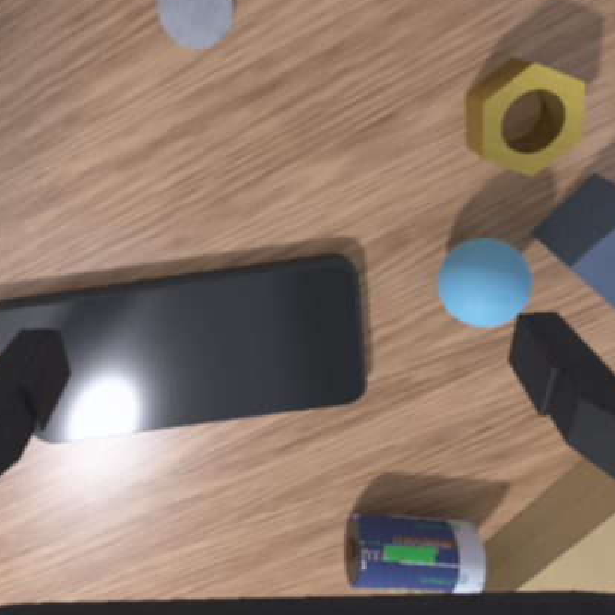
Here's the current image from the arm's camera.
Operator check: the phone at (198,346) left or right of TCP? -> It's left for the phone at (198,346).
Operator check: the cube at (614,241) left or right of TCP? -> It's right for the cube at (614,241).
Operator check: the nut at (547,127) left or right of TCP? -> It's right for the nut at (547,127).
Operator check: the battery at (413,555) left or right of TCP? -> It's right for the battery at (413,555).
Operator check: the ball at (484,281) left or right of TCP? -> It's right for the ball at (484,281).
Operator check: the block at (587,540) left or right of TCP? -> It's right for the block at (587,540).
